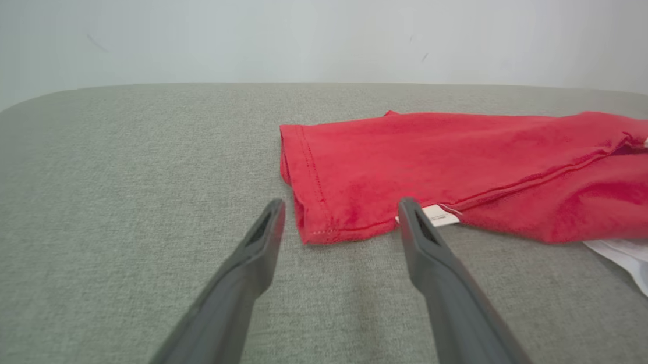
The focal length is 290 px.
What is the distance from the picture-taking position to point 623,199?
163mm

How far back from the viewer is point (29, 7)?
0.408 m

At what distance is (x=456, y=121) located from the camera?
23.5 centimetres

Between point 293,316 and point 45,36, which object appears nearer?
point 293,316

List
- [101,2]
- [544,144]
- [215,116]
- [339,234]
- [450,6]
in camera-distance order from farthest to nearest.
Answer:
[450,6] > [101,2] > [215,116] > [544,144] > [339,234]

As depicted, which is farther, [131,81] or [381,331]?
[131,81]

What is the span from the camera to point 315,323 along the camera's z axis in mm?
131

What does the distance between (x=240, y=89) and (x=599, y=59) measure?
2.415 feet

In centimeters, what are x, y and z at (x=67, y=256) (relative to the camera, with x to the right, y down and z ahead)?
(-13.6, 3.9, 15.0)

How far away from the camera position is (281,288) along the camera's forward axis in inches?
5.55

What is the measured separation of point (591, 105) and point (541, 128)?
0.256 meters

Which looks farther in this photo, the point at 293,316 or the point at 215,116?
the point at 215,116

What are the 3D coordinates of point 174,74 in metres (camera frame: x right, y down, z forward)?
(-0.257, -0.184, 0.491)

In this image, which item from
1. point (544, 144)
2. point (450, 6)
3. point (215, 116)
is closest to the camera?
point (544, 144)

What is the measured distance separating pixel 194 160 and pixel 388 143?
14.4 centimetres

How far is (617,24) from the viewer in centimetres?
51.0

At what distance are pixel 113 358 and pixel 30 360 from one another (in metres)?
0.036

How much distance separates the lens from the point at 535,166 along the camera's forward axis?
0.188 m

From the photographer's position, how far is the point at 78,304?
0.132 meters

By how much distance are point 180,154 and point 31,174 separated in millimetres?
104

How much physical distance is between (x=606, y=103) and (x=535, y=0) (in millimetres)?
239

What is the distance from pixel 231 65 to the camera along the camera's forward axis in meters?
0.492

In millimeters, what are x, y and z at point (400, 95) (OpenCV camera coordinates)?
(85, -98, 319)
